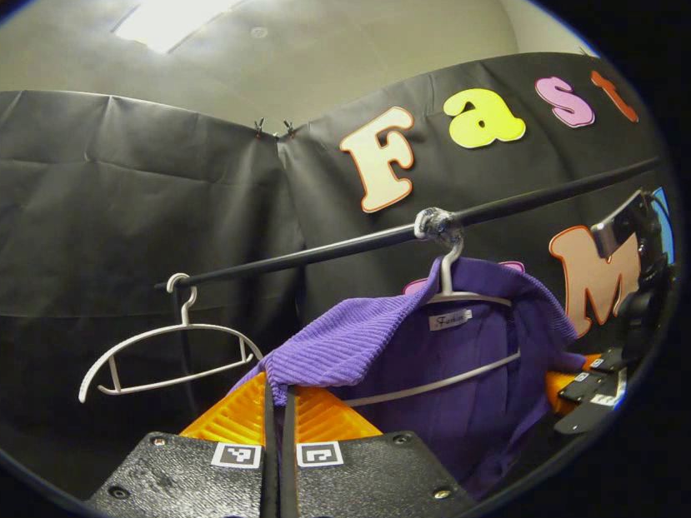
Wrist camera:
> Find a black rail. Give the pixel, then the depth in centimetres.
<331, 248>, 27.1 cm
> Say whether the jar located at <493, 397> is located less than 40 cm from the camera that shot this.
Not found
